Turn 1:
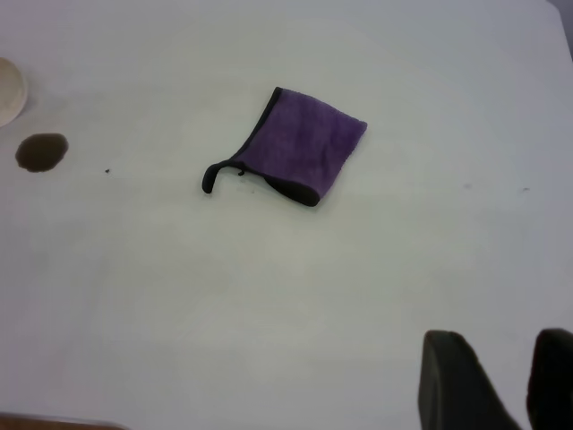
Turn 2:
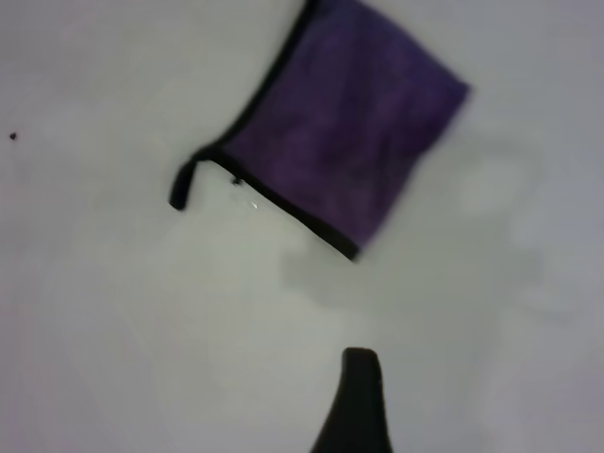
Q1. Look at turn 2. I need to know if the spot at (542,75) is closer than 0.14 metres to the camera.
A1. no

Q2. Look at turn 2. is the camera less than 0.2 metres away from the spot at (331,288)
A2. no

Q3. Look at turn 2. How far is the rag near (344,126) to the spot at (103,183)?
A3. approx. 0.151 metres

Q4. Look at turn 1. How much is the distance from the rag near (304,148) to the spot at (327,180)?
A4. approx. 0.046 metres

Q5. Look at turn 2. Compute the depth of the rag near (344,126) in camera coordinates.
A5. approx. 0.347 metres

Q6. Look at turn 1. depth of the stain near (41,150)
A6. approx. 0.569 metres

